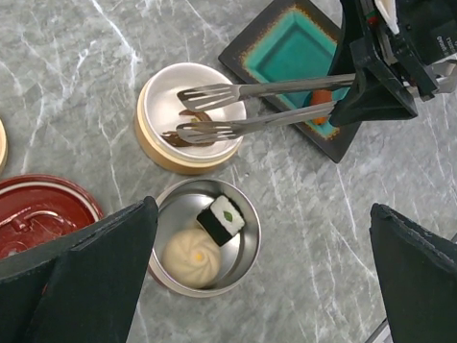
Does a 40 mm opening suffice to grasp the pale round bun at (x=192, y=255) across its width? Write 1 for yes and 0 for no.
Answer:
0
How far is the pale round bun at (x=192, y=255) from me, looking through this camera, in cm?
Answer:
35.5 cm, roughly.
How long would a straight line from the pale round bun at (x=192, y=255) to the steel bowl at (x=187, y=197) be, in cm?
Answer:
That's roughly 6.9 cm.
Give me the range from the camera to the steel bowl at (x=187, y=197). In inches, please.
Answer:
15.7 in or so.
